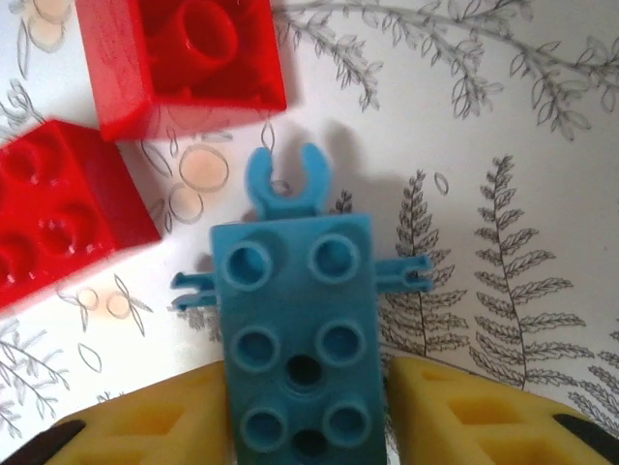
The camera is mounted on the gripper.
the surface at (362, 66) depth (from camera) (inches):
3.5
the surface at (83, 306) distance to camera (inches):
4.0
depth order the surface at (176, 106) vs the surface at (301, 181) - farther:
surface at (301, 181)
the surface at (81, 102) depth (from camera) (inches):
3.8
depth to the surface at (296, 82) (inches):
3.6
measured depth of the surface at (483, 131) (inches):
3.4
